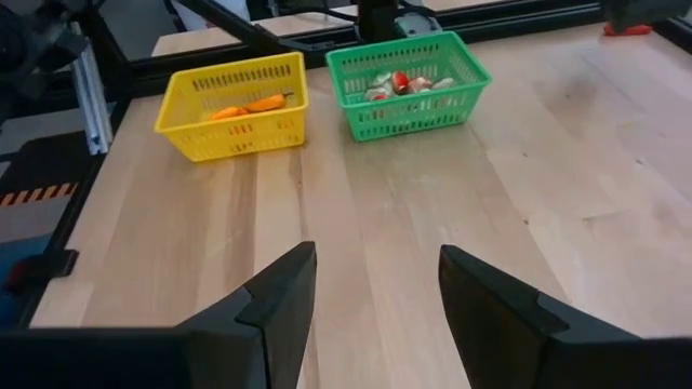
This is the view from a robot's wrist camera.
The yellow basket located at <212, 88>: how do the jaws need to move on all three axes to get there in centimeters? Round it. left: 17, up: 3, forward: 34
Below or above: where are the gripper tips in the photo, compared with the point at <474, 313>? above
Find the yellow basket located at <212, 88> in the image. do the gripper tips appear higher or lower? lower
